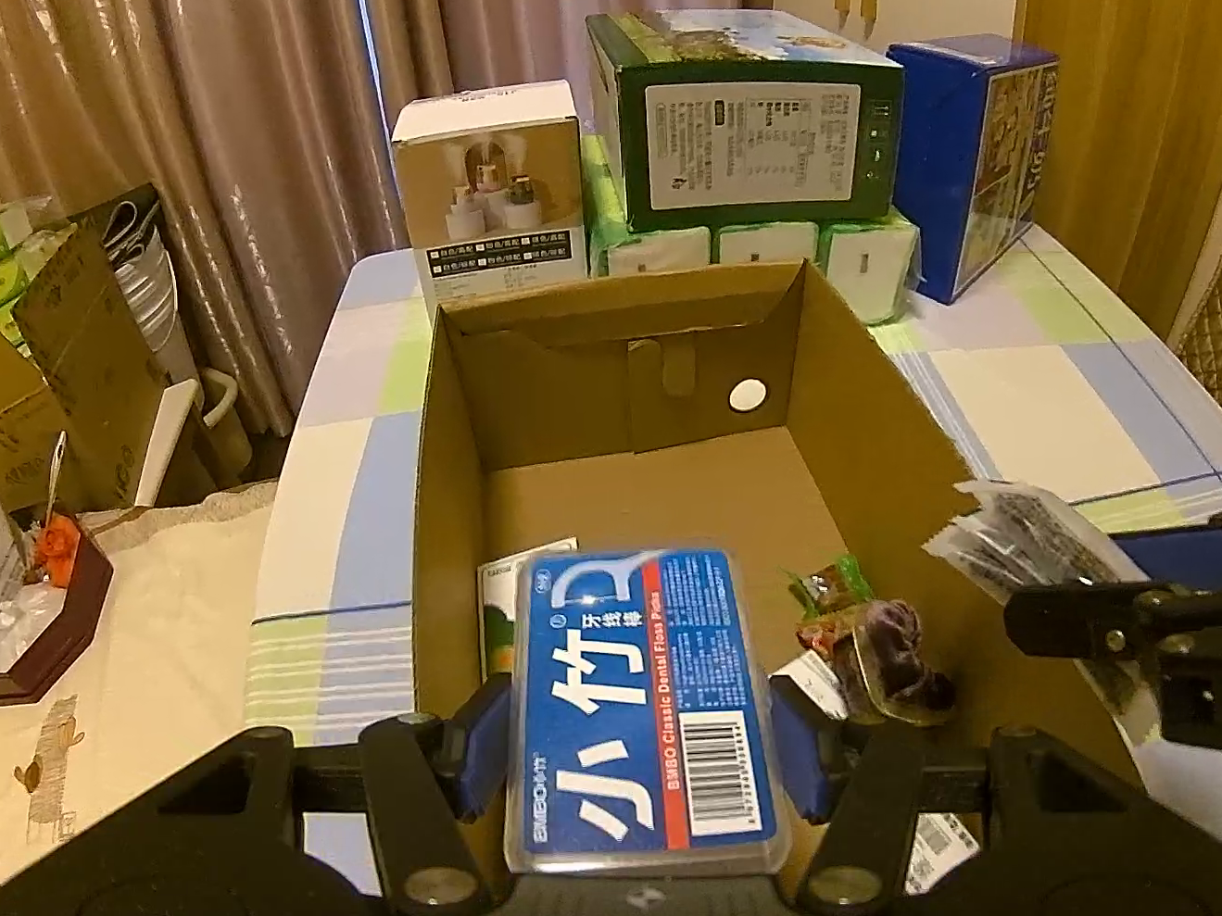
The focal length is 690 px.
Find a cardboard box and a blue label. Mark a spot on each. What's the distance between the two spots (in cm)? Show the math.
Cardboard box: at (726, 118), depth ≈ 40.5 cm
Blue label: at (644, 753), depth ≈ 12.7 cm
Difference across the image ≈ 31.7 cm
Depth difference = 40.5 − 12.7 = 27.8 cm
Total distance = √(difference across the image² + depth difference²) = √(31.7² + 27.8²) = 42.2 cm
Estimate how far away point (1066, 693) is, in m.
0.200
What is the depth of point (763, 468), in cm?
43.8
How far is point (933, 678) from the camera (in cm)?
27.1
